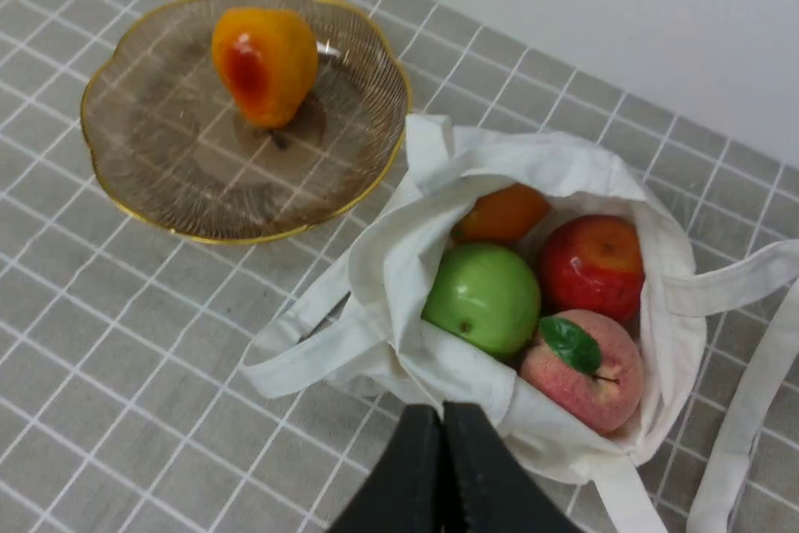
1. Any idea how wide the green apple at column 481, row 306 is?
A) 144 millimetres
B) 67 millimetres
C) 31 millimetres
B
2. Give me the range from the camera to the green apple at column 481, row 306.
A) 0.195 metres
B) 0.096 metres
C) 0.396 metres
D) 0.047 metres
C
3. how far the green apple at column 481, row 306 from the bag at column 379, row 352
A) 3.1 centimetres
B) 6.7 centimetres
B
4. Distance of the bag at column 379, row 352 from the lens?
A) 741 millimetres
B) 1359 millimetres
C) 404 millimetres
C
